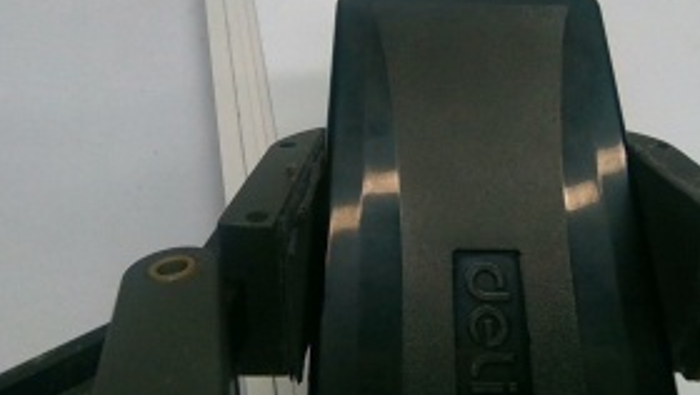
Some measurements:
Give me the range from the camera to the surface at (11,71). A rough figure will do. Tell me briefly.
Roughly 19cm from the viewpoint.
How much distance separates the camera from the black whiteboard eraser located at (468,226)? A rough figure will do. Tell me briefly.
Looks like 8cm.
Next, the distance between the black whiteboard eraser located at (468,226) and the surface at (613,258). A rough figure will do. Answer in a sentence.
My estimate is 2cm.
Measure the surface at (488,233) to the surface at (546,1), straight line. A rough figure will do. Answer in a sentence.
It's about 5cm.
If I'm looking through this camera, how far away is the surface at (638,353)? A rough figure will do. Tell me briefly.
Estimated at 7cm.
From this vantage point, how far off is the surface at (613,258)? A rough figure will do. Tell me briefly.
Around 8cm.
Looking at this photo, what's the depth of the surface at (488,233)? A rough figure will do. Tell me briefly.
Looks like 8cm.
